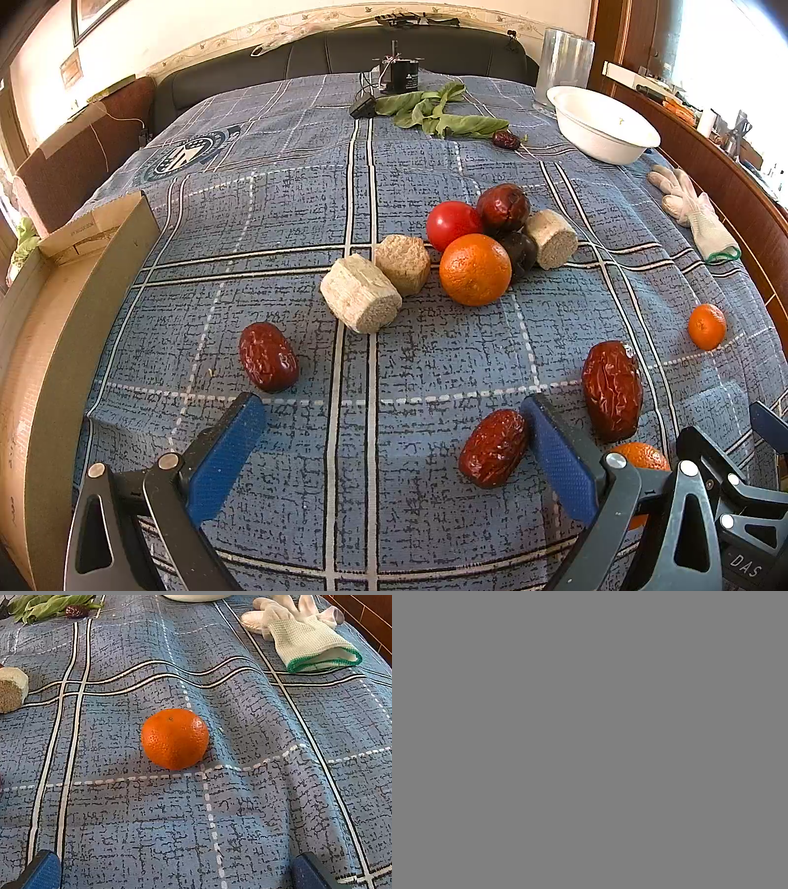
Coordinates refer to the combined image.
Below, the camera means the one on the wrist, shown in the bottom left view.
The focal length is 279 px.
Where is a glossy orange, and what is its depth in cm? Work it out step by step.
Position in the image: (175, 738)
Endpoints: (140, 739), (209, 739)
Size in the image = 209 - 140 = 69 px
Actual size ~ 3.2 cm
Distance = focal length * actual size / size in the image = 279 * 3.2 / 69 = 12.9 cm
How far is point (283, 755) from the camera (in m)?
0.135
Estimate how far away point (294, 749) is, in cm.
13.3
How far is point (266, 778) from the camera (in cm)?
13.2
